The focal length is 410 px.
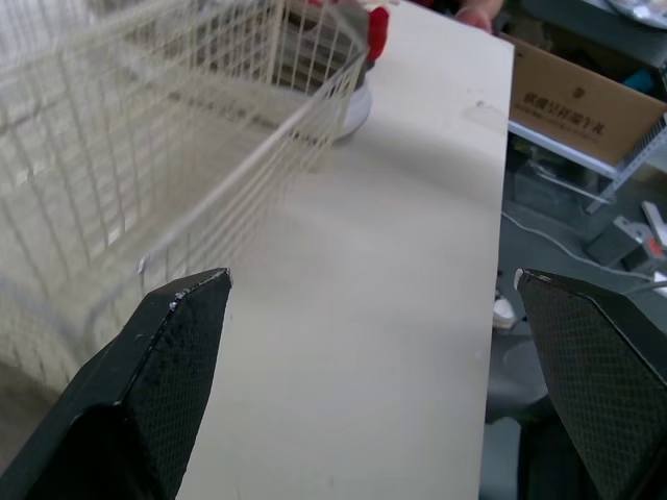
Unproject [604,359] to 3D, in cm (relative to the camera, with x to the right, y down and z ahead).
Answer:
(4.6, 1.8, 6.9)

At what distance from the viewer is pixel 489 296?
0.303m

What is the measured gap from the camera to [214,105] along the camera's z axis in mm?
332

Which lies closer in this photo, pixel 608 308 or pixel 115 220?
pixel 608 308

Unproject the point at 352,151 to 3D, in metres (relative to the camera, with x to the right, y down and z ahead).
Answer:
(0.016, -0.090, 0.366)

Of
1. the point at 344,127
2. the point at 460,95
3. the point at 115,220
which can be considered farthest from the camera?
the point at 460,95

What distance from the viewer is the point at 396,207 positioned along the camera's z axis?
1.102 ft

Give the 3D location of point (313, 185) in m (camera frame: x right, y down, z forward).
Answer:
(-0.017, -0.053, 0.325)

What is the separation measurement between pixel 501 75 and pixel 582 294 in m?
0.586

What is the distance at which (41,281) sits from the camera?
222 millimetres

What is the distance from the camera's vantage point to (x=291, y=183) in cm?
31.8

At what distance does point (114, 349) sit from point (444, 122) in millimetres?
440

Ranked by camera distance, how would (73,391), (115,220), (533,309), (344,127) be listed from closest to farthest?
(73,391) < (533,309) < (115,220) < (344,127)

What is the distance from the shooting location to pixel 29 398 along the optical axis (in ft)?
0.605

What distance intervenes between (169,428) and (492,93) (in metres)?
0.565

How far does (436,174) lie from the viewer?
38.0 cm

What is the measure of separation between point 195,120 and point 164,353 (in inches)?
11.80

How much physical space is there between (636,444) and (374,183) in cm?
29.8

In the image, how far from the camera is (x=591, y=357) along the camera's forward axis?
0.237 feet

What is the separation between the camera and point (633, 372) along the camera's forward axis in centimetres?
6.3

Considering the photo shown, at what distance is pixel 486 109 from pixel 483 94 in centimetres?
3.7

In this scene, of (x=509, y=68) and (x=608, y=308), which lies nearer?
(x=608, y=308)

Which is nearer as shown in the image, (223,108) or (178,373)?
(178,373)
